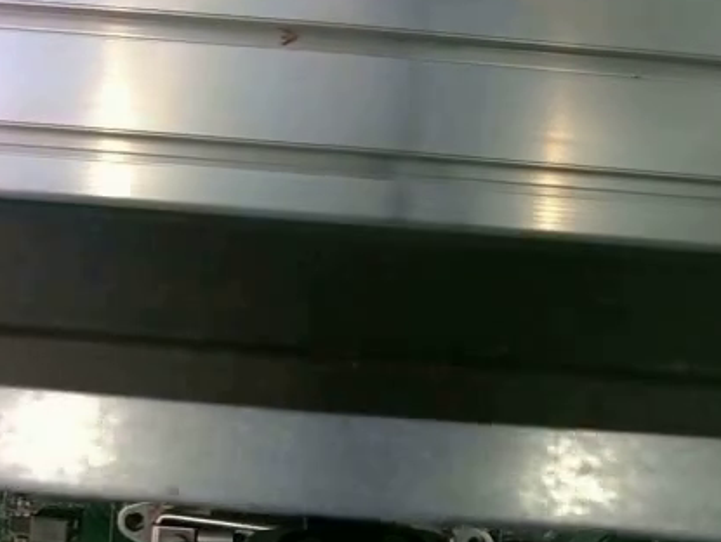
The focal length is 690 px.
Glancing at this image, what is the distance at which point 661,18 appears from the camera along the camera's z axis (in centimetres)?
23.3

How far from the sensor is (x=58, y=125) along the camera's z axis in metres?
0.21

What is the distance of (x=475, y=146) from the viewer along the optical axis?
0.752 ft

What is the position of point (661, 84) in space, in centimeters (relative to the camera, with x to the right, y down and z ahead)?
(9.9, -6.2, 23.4)

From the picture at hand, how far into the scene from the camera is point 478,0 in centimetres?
22.7

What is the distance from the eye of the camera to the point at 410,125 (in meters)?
0.23

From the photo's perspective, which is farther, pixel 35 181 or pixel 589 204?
pixel 589 204

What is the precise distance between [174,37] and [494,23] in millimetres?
105

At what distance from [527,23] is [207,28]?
0.10m

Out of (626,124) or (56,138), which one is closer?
(56,138)

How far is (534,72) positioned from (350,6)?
65mm

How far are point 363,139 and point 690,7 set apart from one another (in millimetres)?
117

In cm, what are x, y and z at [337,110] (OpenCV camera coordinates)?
(-0.8, -5.3, 22.5)

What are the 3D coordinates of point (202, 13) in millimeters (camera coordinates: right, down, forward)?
(-52, -84, 217)

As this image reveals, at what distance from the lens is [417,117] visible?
0.23 m

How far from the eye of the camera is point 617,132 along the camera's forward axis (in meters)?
0.23

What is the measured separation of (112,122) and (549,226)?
147 millimetres

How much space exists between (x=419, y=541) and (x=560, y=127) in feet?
0.51

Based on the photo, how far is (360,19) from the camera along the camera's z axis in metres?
0.22

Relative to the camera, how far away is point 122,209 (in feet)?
0.69
